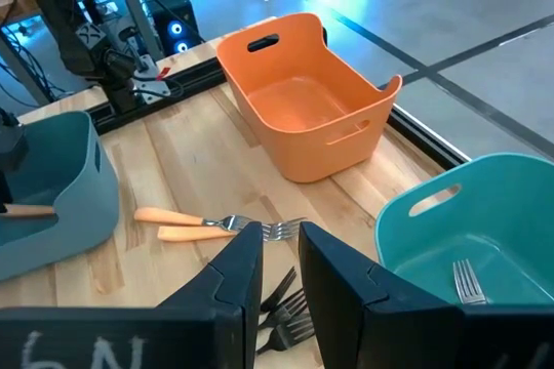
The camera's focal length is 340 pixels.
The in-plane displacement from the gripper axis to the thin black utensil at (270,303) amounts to 0.6 cm right and 20.4 cm down.
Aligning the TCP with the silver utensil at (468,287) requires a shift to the right.
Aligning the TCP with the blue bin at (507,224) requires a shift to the right.
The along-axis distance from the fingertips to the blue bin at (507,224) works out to 21.7 cm.
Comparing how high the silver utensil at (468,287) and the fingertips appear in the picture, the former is lower.
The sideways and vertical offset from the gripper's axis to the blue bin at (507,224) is 25.5 cm right and 11.0 cm down.
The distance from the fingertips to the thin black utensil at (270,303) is 29.1 cm.
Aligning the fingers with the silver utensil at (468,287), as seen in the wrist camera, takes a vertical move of 16.9 cm down.
